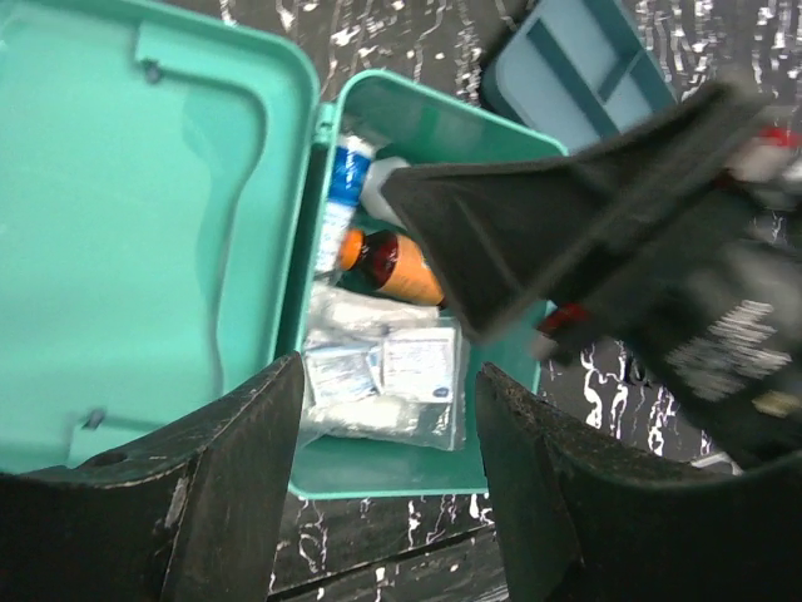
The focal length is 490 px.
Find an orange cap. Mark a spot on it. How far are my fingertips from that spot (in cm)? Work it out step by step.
Where the fingertips would meet: pixel (386, 366), depth ≈ 14.9 cm
Orange cap: pixel (355, 238), depth ≈ 32.8 cm
Ahead = object depth − fingertip depth = 32.8 − 14.9 = 17.9 cm
Right of the fingertips ≈ -2.3 cm
Down from the fingertips ≈ -6.2 cm
Total distance = √(ahead² + right² + down²) = √(17.9² + (-2.3)² + (-6.2)²) = 19.1 cm
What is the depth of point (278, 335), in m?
0.244
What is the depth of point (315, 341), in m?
0.292
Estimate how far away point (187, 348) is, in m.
0.246
